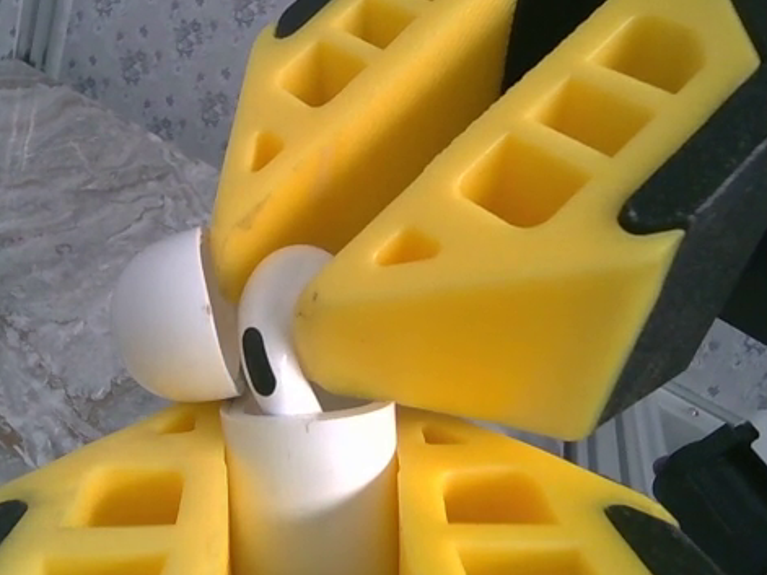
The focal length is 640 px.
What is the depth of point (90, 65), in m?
0.810
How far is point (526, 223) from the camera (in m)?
0.073
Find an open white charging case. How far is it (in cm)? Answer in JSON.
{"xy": [305, 499], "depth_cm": 6.8}
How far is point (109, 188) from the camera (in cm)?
61.1
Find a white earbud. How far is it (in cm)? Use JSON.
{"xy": [272, 333], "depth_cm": 7.2}
